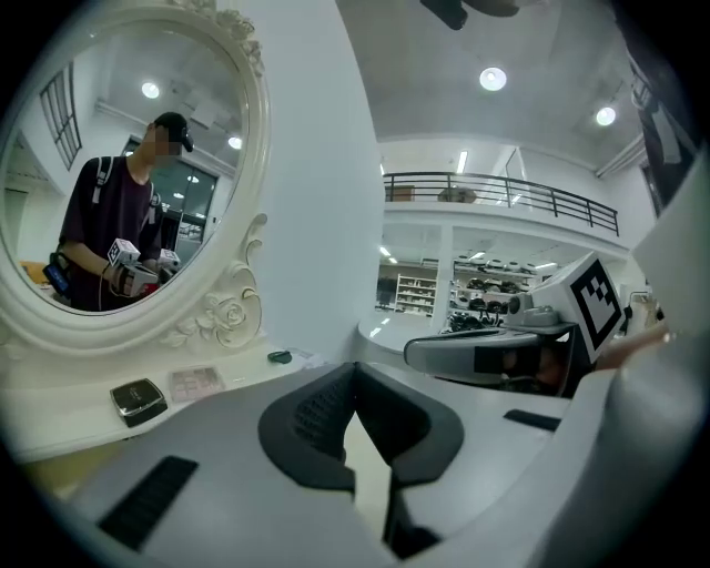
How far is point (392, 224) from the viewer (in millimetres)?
3744

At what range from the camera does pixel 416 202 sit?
10.965ft

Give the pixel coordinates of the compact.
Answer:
(139,401)

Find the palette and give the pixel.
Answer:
(196, 383)

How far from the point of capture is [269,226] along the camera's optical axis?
392 millimetres

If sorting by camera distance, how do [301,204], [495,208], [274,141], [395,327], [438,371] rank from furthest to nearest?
[495,208]
[395,327]
[301,204]
[274,141]
[438,371]

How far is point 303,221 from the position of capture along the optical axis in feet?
1.723

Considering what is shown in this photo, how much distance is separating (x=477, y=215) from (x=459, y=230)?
479 millimetres

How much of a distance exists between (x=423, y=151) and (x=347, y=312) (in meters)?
5.104

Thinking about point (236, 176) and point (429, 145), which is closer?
point (236, 176)

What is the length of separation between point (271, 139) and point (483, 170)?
19.135ft

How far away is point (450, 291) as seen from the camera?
3281 millimetres

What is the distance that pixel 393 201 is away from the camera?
12.100ft

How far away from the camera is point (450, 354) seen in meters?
0.108

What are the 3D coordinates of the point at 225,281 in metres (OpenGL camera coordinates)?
(-0.256, 0.003, -0.289)

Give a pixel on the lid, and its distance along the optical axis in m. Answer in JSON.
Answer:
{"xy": [280, 356], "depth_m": 0.340}

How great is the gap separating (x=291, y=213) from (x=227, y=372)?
433 millimetres

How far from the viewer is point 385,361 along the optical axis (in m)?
0.849

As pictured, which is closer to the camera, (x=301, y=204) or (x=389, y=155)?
(x=301, y=204)

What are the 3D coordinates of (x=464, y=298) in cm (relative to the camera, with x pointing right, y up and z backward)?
(240.5, -36.0, -328.9)
